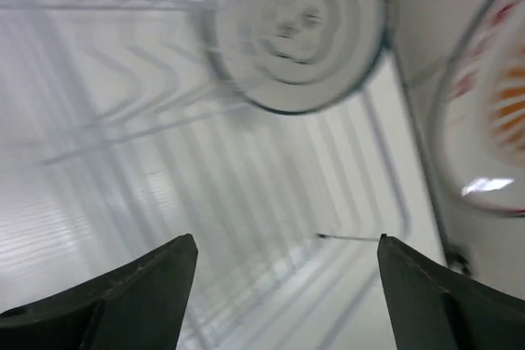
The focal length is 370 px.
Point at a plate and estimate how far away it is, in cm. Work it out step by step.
Location: (294, 39)
Opposite edges: (206, 44), (382, 44)
Span in the image = 382 − 206 = 176 px
True span ≈ 18.9 cm
Depth = focal length × true span ÷ span in the image = 370 × 18.9 ÷ 176 = 39.7 cm
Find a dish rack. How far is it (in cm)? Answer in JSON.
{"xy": [133, 150], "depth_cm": 31.1}
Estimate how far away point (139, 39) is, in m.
0.331
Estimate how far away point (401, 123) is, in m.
0.779
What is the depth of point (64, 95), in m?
0.275
